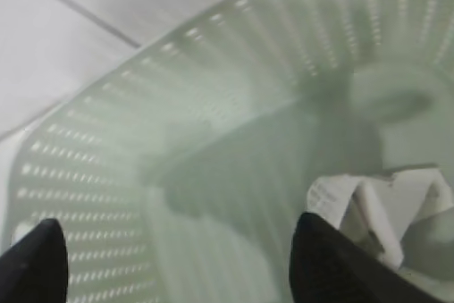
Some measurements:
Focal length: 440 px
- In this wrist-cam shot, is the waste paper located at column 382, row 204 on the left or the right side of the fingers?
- Right, I think.
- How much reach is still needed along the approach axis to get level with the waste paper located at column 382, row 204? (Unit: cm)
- 5.3 cm along the approach axis.
